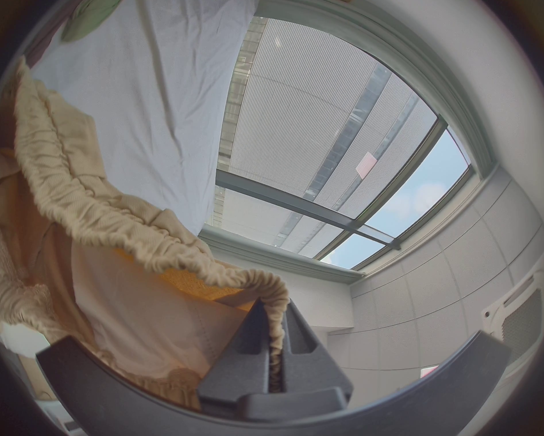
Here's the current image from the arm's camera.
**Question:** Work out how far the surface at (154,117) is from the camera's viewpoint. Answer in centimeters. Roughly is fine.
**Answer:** About 35 cm.

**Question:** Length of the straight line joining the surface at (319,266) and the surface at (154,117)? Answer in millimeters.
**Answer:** Looks like 2265 mm.

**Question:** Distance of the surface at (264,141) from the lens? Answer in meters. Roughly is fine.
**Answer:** Maybe 1.15 m.

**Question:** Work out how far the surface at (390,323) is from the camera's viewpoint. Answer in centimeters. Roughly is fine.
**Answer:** Around 143 cm.

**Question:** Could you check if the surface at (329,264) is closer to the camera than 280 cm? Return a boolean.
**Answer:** True

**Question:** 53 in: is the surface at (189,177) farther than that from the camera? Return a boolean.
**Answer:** False

